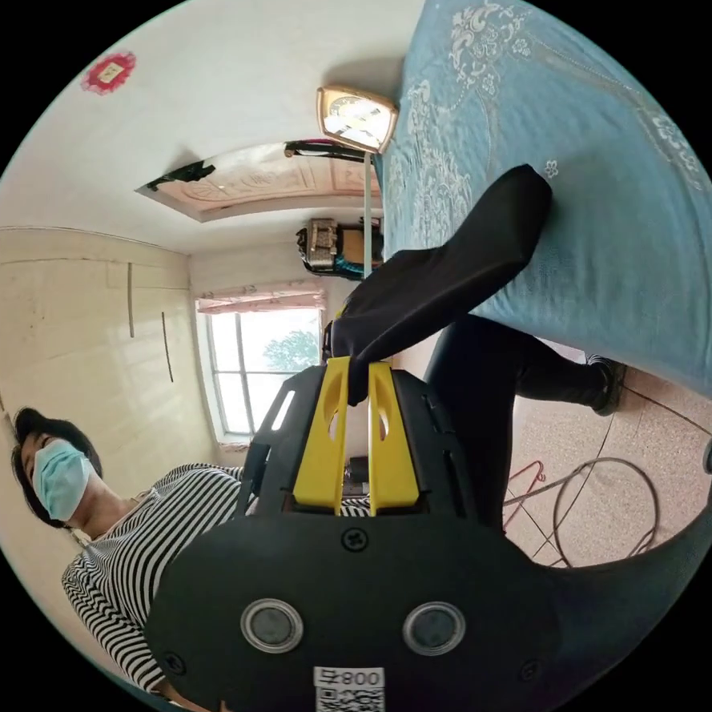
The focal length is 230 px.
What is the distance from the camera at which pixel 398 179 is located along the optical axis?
950mm

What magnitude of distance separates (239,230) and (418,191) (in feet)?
10.583

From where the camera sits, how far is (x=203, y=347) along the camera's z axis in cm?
407.9

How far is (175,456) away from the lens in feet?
10.445

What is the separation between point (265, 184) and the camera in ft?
6.320

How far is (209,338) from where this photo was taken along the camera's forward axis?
162.88 inches

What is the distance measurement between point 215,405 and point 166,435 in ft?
4.713

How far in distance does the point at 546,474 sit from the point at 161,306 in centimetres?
511.1

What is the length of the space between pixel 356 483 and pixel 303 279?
4.164 meters

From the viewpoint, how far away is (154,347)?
294.4cm

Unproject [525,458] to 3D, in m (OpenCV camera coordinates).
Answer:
(0.999, 0.585, 1.016)

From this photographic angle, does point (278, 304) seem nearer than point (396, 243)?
No

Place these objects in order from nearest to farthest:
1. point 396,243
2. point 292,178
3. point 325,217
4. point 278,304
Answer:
point 396,243 → point 292,178 → point 325,217 → point 278,304

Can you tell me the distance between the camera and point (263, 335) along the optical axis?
4.143m

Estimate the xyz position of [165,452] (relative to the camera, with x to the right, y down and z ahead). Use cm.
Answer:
(-341.7, 165.2, 294.8)

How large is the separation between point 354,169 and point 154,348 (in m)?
3.925

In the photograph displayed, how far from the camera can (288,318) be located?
4.062 meters

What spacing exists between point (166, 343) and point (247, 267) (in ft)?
6.663

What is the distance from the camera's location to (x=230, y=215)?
2.353 metres

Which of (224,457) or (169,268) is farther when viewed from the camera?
(224,457)

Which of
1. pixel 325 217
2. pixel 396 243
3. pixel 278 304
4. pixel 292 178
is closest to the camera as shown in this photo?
pixel 396 243

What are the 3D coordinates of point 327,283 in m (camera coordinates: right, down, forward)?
(-0.491, -1.275, 3.842)

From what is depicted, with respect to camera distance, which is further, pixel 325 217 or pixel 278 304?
pixel 278 304
